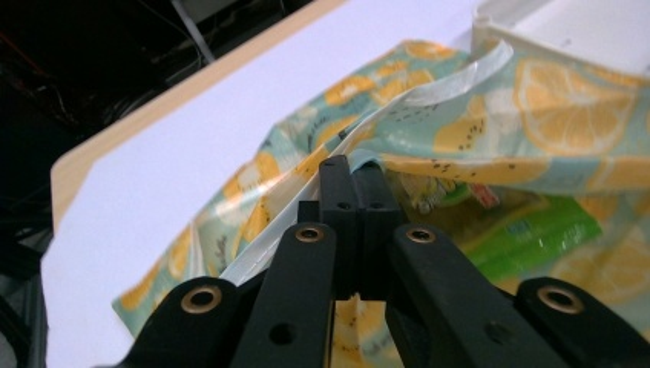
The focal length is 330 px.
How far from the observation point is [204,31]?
6.140 feet

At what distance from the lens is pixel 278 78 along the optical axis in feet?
1.273

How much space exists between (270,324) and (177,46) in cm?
215.3

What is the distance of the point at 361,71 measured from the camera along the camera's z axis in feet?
1.015

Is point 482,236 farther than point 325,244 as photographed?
Yes

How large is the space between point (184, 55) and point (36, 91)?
2.309 ft

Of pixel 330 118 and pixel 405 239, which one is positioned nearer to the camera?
pixel 405 239

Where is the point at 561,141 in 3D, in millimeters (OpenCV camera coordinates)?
(147, -26, 206)

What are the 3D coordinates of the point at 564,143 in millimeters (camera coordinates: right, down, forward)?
(149, -25, 205)

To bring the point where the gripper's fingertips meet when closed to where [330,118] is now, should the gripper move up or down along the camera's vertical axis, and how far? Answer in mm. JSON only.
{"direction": "up", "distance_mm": 61}

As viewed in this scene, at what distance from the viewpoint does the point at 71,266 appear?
305mm

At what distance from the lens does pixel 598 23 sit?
29.6 cm

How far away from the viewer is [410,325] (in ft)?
0.237

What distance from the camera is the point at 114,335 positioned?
249 mm

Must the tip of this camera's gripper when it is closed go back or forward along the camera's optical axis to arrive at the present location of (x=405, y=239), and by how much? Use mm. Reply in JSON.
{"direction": "back", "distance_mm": 39}

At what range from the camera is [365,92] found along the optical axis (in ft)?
0.926

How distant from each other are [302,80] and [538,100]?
0.234 m

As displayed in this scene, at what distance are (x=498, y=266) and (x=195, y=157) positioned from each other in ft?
0.961

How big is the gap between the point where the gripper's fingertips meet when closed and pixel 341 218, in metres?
0.030

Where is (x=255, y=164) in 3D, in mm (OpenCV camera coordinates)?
(-56, -16, 267)

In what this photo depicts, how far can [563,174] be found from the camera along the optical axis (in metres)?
0.149

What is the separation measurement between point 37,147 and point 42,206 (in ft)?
0.761

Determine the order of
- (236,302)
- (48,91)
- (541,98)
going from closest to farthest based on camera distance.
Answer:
(236,302) → (541,98) → (48,91)

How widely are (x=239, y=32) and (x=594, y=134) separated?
1.975 metres

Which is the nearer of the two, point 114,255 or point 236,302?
point 236,302

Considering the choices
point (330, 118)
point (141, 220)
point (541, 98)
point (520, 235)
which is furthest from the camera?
point (141, 220)

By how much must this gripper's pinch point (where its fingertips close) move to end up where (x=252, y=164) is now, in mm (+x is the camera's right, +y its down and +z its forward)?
(-68, -23, 156)
